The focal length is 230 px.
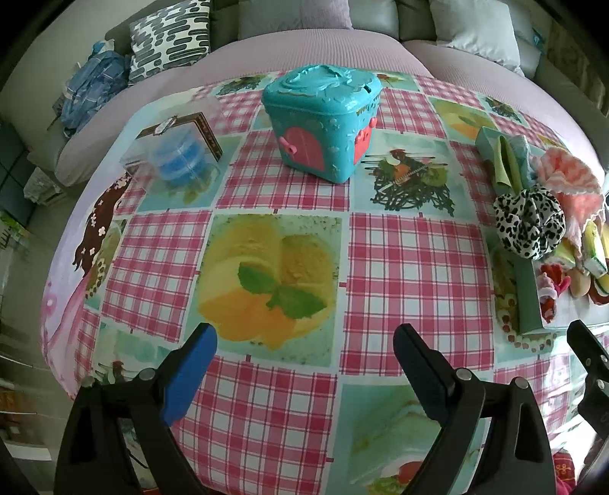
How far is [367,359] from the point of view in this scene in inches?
5.49

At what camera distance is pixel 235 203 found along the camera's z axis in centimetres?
20.5

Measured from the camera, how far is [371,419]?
12.1cm

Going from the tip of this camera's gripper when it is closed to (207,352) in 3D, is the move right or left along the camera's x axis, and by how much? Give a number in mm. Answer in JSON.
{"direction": "left", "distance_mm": 45}

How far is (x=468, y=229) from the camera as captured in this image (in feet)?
0.544

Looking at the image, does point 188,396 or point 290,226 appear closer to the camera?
point 188,396

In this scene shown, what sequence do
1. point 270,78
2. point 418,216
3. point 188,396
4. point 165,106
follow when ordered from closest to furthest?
point 188,396
point 418,216
point 270,78
point 165,106

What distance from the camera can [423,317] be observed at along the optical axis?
0.478ft

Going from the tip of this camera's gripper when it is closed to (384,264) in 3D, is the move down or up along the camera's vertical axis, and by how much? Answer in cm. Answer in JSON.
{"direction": "up", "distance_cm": 3.3}

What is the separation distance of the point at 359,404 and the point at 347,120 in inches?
7.31

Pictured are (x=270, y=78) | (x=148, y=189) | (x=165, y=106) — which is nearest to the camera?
(x=148, y=189)

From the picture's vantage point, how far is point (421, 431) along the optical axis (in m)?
0.112

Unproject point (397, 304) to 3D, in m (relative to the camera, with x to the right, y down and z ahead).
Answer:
(0.065, 0.029, 0.152)

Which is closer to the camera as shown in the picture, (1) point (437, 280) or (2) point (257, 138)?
(1) point (437, 280)

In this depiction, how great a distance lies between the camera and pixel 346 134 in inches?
5.74

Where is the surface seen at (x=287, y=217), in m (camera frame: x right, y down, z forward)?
(-0.013, -0.036, 0.190)

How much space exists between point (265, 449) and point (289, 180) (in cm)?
22.1

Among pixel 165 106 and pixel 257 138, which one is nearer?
pixel 257 138

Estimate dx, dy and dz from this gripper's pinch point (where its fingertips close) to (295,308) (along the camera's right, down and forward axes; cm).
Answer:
(-0.6, -0.3, 3.0)

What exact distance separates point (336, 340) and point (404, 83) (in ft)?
1.292

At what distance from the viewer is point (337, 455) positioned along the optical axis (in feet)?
0.369

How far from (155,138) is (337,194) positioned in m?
0.195

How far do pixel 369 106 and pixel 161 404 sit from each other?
0.206 meters

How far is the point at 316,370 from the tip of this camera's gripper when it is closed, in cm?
3.8

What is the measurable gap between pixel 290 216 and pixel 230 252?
0.191 feet

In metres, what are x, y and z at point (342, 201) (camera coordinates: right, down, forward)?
(0.033, -0.051, 0.192)

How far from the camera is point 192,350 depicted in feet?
0.279
